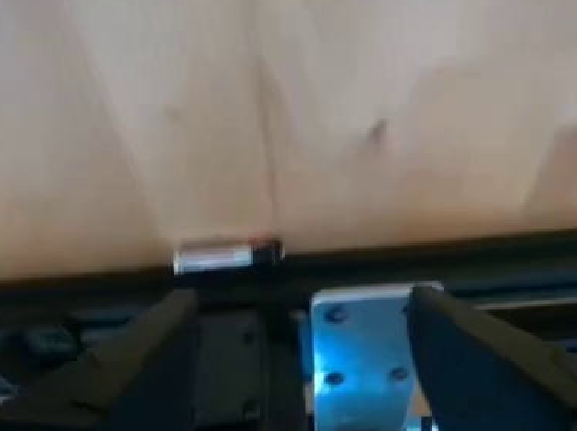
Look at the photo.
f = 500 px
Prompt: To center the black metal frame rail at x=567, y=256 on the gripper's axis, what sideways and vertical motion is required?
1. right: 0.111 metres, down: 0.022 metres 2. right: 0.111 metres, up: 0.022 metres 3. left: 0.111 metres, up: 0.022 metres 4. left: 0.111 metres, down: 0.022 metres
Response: 1

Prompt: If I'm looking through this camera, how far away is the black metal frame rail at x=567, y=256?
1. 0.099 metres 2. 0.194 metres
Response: 2

